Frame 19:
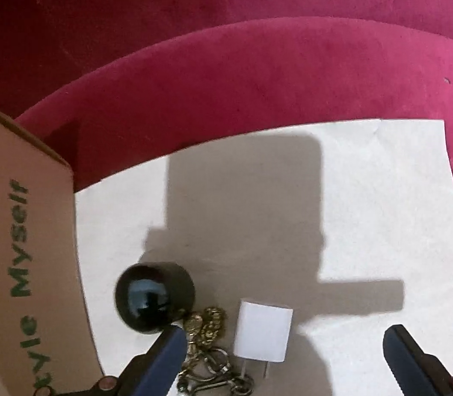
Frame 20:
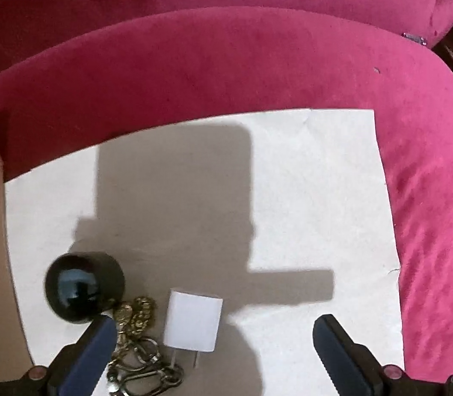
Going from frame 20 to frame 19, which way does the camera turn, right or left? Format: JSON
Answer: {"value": "left"}
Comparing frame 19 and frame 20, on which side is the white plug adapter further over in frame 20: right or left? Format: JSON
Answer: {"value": "left"}
